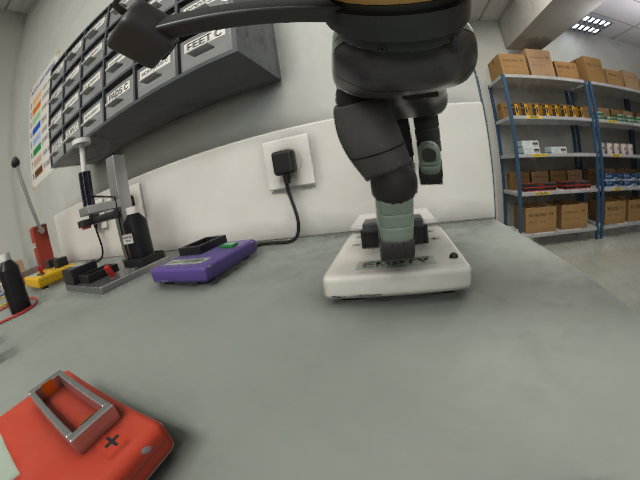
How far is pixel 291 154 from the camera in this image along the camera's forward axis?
0.416 m

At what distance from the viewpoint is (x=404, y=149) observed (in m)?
0.144

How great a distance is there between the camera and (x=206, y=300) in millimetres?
253

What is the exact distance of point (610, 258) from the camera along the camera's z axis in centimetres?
161.4

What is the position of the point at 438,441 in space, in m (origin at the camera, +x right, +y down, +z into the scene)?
(0.043, 0.074, 0.077)

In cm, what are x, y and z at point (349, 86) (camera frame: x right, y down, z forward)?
(1.5, -7.8, 12.6)

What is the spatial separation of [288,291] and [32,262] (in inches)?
75.83

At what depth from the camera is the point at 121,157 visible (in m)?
0.414

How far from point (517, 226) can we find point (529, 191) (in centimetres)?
48.7

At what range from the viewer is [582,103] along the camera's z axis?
2123mm

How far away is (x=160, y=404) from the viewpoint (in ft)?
0.366

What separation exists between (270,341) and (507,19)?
12.508 ft

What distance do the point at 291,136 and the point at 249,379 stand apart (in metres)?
0.393

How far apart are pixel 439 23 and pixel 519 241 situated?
0.281 meters

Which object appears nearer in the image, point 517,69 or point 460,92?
point 460,92

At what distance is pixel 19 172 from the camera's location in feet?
1.540

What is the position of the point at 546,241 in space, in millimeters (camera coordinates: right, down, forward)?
(2616, 17, 2463)

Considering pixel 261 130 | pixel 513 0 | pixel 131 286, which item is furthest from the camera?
pixel 513 0

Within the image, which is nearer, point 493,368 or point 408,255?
point 493,368

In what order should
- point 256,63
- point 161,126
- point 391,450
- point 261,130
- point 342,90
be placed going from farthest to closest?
1. point 161,126
2. point 261,130
3. point 256,63
4. point 342,90
5. point 391,450

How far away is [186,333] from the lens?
190 millimetres

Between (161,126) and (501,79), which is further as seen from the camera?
(501,79)

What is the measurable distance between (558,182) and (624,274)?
136.3cm
